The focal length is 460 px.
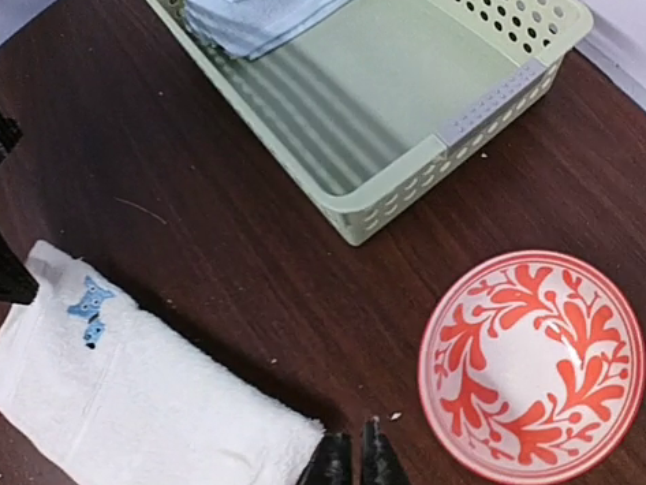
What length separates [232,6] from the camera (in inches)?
12.69

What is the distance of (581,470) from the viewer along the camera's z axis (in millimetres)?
173

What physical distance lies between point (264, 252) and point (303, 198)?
0.044m

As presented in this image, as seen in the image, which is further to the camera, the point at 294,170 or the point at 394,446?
the point at 394,446

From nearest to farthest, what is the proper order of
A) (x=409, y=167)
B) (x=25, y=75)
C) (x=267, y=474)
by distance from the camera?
1. (x=409, y=167)
2. (x=267, y=474)
3. (x=25, y=75)

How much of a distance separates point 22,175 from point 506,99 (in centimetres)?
40.0

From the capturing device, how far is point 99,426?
0.272 meters

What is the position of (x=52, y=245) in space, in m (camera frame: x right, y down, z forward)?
(-0.218, 0.006, 0.330)

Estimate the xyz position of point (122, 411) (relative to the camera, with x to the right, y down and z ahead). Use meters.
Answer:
(-0.133, 0.113, 0.274)

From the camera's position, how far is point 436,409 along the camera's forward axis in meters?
0.201

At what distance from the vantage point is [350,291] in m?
0.282

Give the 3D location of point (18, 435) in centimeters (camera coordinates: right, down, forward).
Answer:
(-23.3, 15.0, 28.2)

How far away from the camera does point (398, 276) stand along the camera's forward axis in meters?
0.281

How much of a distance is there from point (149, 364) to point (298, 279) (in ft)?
0.372

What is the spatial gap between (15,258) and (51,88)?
23.6 centimetres

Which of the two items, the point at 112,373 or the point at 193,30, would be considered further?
the point at 193,30

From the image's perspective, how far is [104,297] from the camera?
292mm

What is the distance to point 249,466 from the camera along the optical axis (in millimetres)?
251

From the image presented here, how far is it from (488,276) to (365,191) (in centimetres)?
7.5

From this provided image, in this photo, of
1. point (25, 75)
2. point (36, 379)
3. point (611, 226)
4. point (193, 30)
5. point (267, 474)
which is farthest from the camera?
point (25, 75)

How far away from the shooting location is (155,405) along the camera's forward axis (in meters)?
0.273

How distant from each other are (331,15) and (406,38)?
70 millimetres

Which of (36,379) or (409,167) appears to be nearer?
(409,167)
